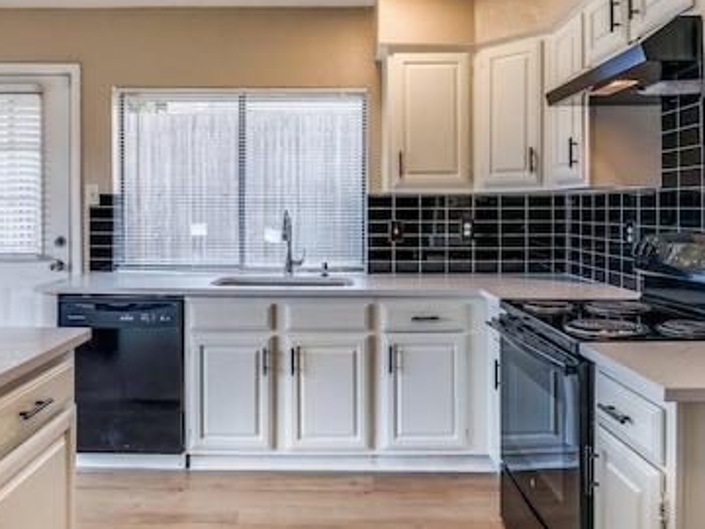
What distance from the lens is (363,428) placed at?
2820 millimetres

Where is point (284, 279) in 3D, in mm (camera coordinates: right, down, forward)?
(-375, 70, 3198)

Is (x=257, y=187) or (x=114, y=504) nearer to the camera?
(x=114, y=504)

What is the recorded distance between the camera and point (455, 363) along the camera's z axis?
2.79m

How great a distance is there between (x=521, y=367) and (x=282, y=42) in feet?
7.42

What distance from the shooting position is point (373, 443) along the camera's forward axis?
9.32 feet

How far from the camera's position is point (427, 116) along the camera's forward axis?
296cm

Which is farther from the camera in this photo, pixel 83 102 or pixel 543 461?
pixel 83 102

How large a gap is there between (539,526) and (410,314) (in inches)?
41.1

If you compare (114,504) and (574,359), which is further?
(114,504)

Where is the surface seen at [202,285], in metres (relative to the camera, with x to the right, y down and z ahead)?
(-0.75, 0.09, 2.88)

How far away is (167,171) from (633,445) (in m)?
2.76

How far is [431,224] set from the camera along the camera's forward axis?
11.0 feet

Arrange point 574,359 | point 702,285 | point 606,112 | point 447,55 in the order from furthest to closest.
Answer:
1. point 447,55
2. point 606,112
3. point 702,285
4. point 574,359

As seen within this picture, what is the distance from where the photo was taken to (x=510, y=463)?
2.28 meters

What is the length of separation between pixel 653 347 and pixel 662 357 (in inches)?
4.4

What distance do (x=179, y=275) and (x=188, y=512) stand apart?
4.25ft

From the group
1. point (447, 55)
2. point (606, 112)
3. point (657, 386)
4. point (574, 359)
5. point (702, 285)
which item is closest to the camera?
point (657, 386)

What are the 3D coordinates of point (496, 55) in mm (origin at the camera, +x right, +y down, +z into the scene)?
(729, -1064, 2866)

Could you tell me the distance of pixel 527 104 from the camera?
2.79m

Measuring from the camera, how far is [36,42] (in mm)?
3232

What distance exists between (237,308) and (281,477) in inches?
32.1

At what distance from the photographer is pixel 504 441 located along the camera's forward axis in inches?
92.2
